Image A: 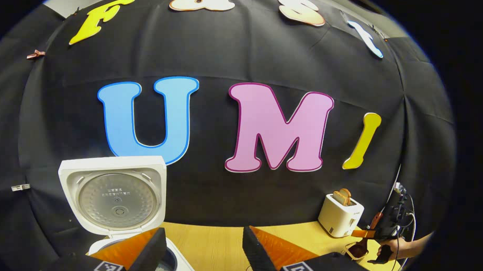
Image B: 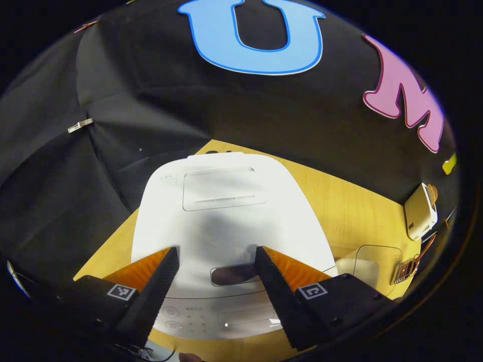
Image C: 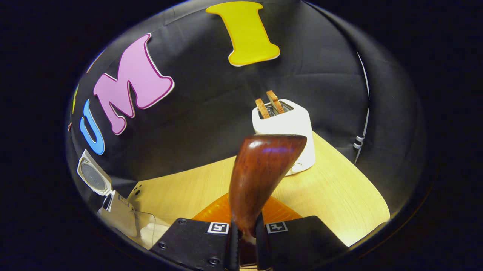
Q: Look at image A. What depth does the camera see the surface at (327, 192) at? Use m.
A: 0.655 meters from the camera.
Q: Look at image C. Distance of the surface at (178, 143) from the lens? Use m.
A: The camera is 0.399 meters from the surface at (178, 143).
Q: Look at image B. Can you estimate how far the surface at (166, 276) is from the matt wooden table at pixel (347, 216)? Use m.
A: 0.528 meters
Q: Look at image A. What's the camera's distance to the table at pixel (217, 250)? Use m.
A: Estimated at 0.482 meters.
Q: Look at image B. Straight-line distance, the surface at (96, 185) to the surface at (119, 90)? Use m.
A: 0.471 meters or so.
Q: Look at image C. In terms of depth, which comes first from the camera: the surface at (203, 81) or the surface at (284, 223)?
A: The closer one is the surface at (284, 223).
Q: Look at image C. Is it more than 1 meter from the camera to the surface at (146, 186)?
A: No.
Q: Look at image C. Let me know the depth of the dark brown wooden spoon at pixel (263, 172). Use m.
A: Close to 0.059 meters.
